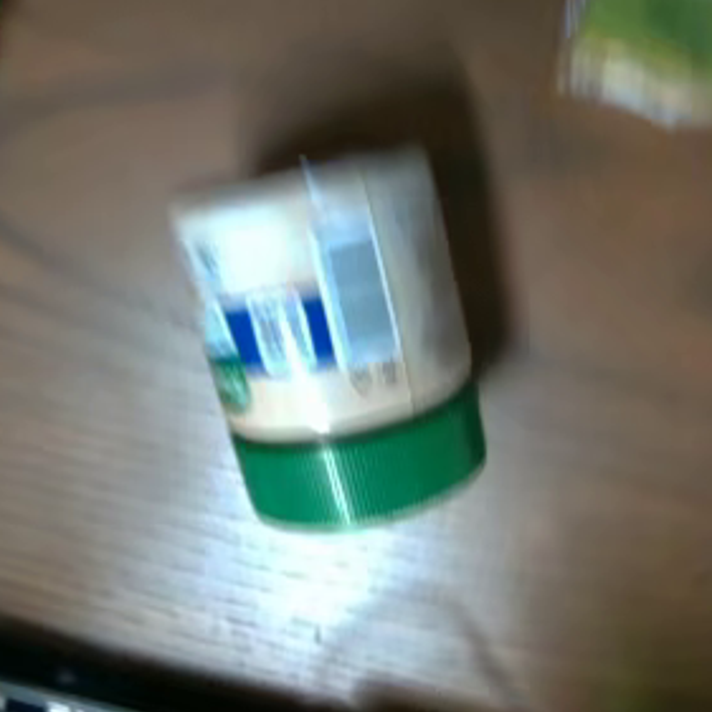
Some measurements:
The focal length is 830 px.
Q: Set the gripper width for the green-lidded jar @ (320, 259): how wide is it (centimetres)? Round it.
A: 6 cm
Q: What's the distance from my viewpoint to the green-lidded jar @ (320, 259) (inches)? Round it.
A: 7 in
